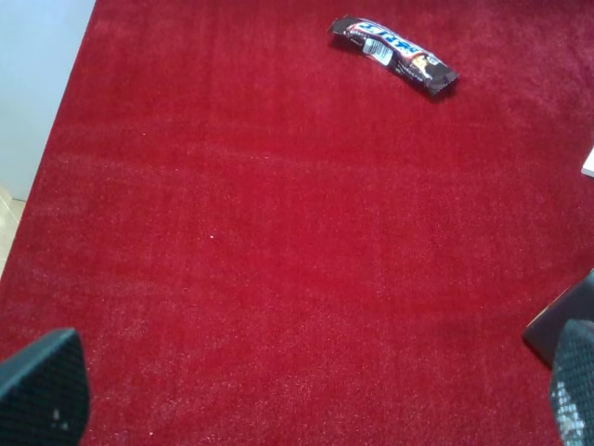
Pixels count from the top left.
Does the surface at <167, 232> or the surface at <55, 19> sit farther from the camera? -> the surface at <55, 19>
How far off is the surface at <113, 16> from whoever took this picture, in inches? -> about 18.3 in
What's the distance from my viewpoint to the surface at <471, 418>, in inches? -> about 13.2 in
